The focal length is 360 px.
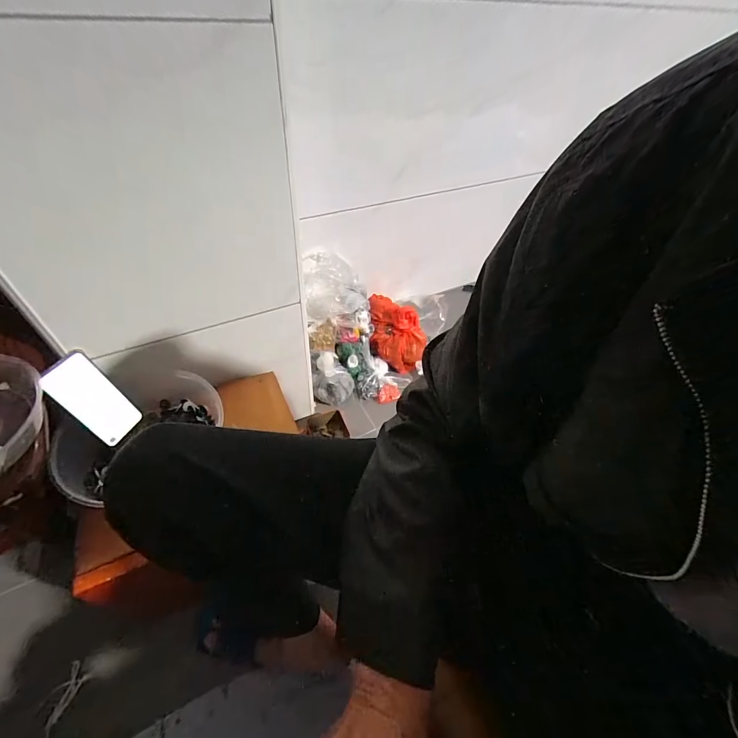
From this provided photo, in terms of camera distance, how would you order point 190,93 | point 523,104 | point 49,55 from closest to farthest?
1. point 49,55
2. point 190,93
3. point 523,104

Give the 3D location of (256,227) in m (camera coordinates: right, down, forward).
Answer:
(-0.213, -0.268, 0.687)

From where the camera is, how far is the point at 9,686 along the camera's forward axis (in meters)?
0.62

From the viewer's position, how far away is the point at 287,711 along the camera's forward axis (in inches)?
25.33

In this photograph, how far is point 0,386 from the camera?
52.0 centimetres

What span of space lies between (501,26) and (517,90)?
25.4cm

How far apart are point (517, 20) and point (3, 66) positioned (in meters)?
0.95

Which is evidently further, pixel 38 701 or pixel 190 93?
pixel 38 701

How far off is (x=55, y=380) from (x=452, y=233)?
1207mm

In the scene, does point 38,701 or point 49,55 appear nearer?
point 49,55

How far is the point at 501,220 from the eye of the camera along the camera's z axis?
136.9 cm

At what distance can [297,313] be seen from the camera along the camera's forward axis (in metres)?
0.73

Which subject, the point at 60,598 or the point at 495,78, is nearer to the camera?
the point at 60,598

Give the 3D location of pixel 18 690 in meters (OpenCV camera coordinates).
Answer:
(-0.592, 0.543, 0.615)

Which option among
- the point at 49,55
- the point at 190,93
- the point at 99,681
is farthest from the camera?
the point at 99,681

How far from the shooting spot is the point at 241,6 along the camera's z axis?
0.41 metres

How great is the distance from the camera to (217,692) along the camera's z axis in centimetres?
64.5

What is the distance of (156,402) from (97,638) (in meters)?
0.44

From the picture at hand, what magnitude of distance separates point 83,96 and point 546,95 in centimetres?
119.0

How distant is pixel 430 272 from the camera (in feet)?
4.72

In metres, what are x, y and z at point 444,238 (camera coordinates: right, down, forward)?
(0.276, -0.476, 1.330)

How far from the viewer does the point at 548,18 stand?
0.84m

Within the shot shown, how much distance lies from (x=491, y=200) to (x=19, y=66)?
1.21 m
